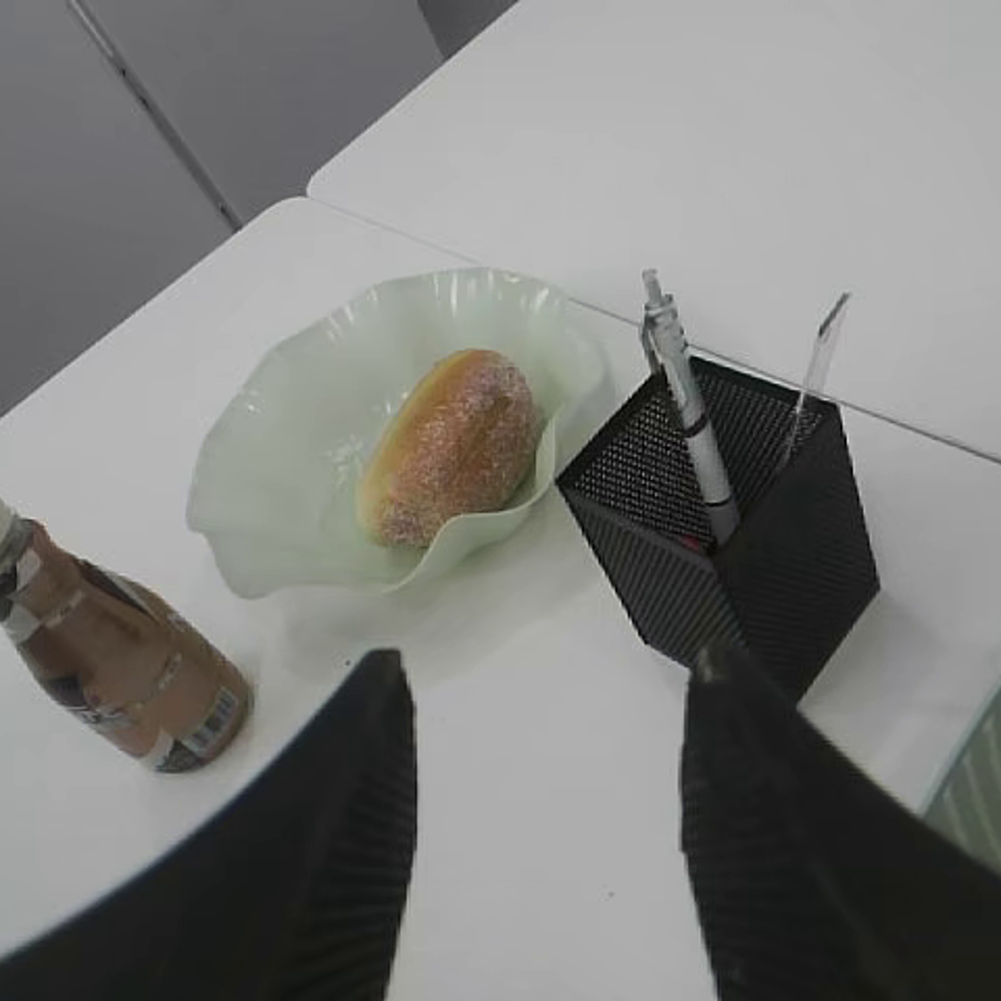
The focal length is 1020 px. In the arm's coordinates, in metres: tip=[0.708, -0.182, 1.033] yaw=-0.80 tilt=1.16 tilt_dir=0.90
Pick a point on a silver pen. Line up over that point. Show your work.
Silver pen: at (685, 407)
Spot straight below the gripper: below the image
Offset right in the image ≈ 0.009 m
Offset up in the image ≈ 0.199 m
Image right, in the arm's axes = (cos(yaw), sin(yaw)) = (cos(-0.80), sin(-0.80)) = (0.697, -0.717)
Image up, in the arm's axes = (-sin(yaw), cos(yaw)) = (0.717, 0.697)
Move = offset right × image right + offset up × image up = 0.009 × (0.697, -0.717) + 0.199 × (0.717, 0.697) = (0.149, 0.132) m
Target = tip + move = (0.708, -0.182) + (0.149, 0.132) = (0.857, -0.050) m
Distance to move = √(0.149² + 0.132²) = 0.199 m
Already lined up (within 0.02 m)? 0.199 ≥ 0.02, so no
